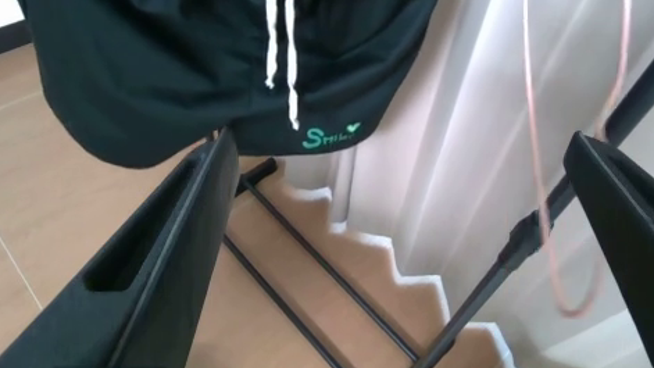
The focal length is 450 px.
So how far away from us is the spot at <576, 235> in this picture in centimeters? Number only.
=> 79.1
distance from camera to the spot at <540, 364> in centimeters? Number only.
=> 105.8
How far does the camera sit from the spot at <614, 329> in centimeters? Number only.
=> 79.6
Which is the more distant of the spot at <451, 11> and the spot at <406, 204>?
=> spot at <406, 204>
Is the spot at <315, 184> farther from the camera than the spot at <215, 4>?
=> Yes
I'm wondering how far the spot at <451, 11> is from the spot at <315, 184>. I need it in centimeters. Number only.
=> 80.9
